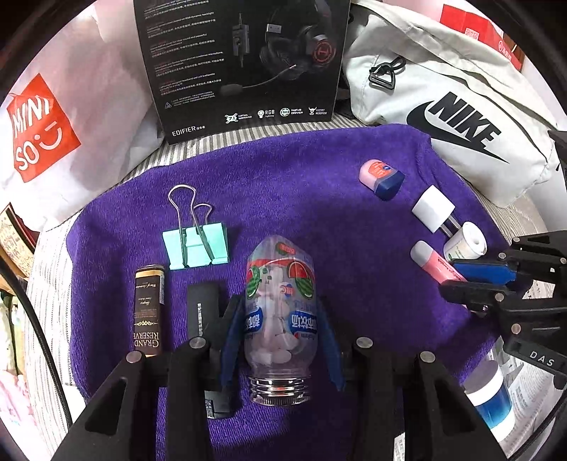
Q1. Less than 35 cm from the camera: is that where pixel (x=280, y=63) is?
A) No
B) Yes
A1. B

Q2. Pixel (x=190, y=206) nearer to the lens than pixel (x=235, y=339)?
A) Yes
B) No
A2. B

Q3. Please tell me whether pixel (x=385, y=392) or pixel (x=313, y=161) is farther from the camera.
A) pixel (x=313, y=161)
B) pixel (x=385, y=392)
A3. A

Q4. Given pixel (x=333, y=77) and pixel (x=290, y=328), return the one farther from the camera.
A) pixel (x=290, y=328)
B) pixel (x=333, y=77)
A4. B

